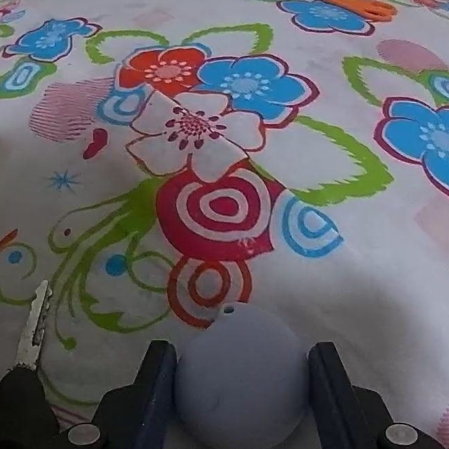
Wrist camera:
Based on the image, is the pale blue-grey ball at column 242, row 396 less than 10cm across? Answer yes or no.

Yes.

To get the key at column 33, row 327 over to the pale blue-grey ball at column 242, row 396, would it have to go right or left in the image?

Right.

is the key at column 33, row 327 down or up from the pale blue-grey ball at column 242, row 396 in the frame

Up.

